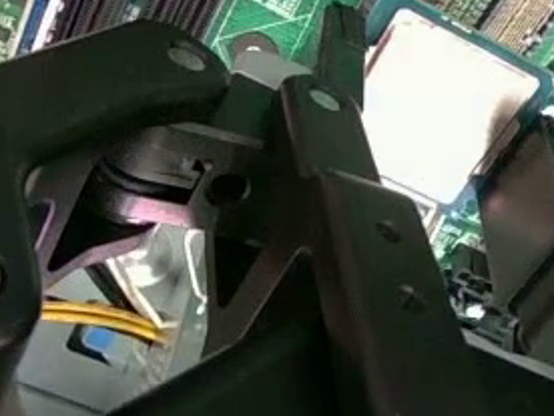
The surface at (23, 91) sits 90 mm from the camera.
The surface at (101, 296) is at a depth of 244 mm.
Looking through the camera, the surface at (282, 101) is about 111 mm away.
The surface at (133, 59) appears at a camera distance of 102 mm.
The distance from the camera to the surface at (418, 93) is 146 mm.
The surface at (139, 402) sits 69 mm from the camera.
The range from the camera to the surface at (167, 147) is 106 mm.
